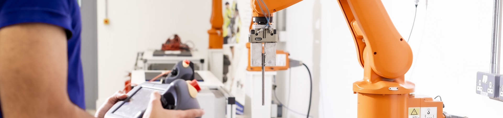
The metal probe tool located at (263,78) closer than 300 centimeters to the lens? Yes.
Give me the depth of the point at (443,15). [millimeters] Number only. 1876
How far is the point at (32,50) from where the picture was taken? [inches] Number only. 39.8
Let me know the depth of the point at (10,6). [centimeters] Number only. 102.4
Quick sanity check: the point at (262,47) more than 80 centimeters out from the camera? Yes.
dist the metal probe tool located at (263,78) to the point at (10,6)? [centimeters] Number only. 76.3
